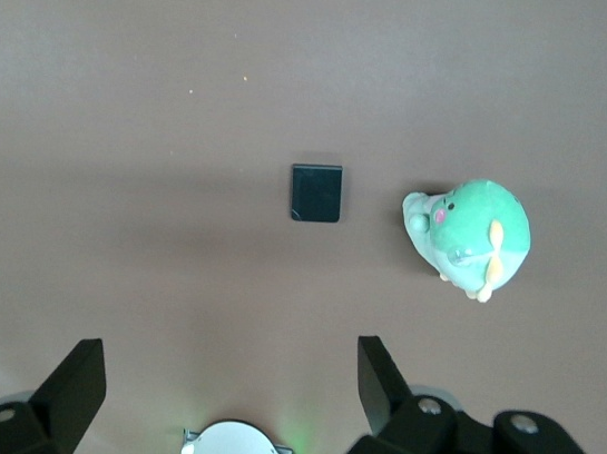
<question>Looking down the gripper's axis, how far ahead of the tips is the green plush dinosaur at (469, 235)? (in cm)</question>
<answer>28.5</answer>
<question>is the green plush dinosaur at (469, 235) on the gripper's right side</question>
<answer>yes</answer>
